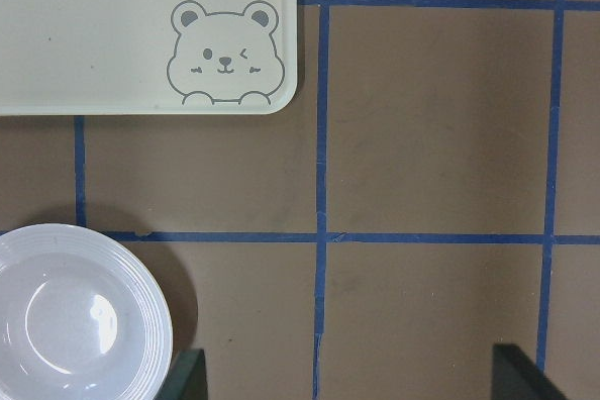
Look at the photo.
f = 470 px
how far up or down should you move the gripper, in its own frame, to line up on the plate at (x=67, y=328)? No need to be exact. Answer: You'd move 122 mm down.
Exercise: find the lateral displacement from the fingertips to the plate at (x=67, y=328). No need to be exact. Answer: I'd say 264 mm to the left.
